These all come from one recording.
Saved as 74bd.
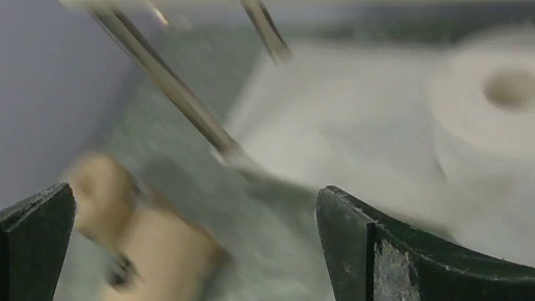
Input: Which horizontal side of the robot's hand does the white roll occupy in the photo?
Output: right
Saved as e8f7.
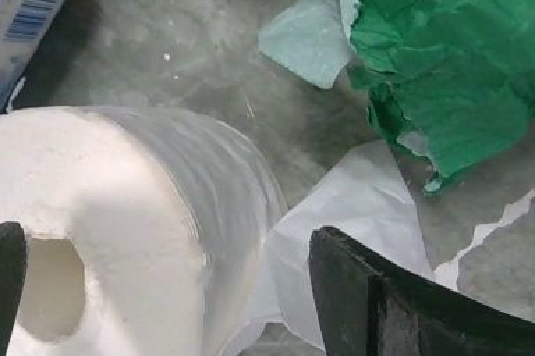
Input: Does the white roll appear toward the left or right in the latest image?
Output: left
